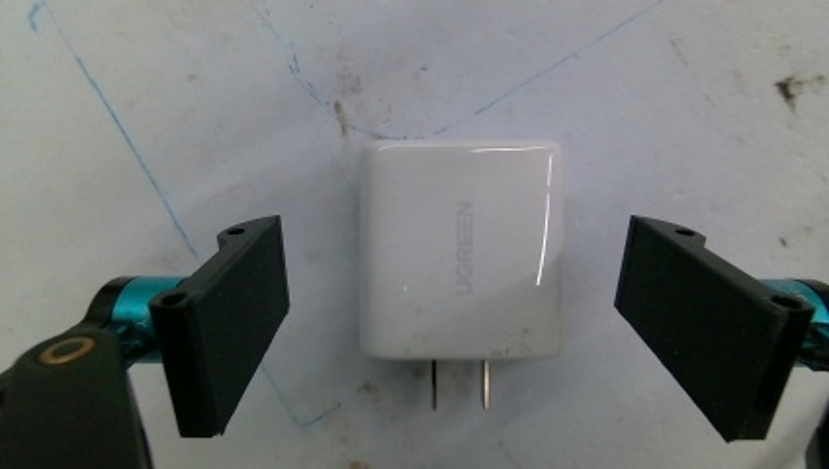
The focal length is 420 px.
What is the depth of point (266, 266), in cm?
8.9
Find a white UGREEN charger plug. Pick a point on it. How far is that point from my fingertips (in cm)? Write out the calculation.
Where the fingertips would meet: pixel (453, 258), depth ≈ 11.2 cm
White UGREEN charger plug: pixel (462, 204), depth ≈ 9.3 cm
Forward = object depth - fingertip depth = 9.3 - 11.2 = -1.9 cm
Right of the fingertips ≈ 0.0 cm
Down from the fingertips ≈ -1.3 cm
Straight-line distance = √(forward² + right² + down²) = √((-1.9)² + 0.0² + (-1.3)²) = 2.3 cm
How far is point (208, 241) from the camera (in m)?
0.121
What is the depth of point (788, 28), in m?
0.120
